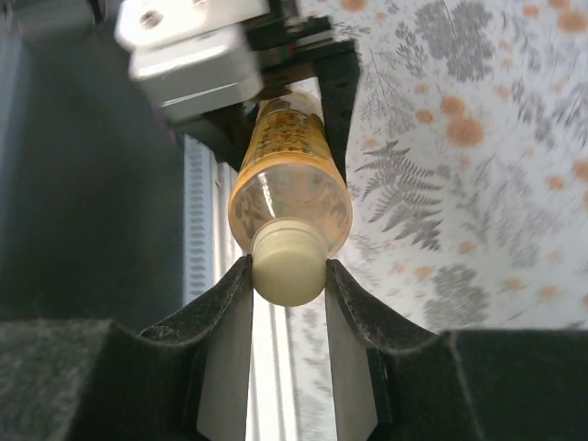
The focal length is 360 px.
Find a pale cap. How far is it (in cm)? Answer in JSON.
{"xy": [288, 266], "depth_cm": 13.2}
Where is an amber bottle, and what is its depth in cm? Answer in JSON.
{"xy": [289, 184], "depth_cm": 15.8}
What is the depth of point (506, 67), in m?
0.48
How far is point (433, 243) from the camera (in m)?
0.43
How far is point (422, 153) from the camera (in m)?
0.47
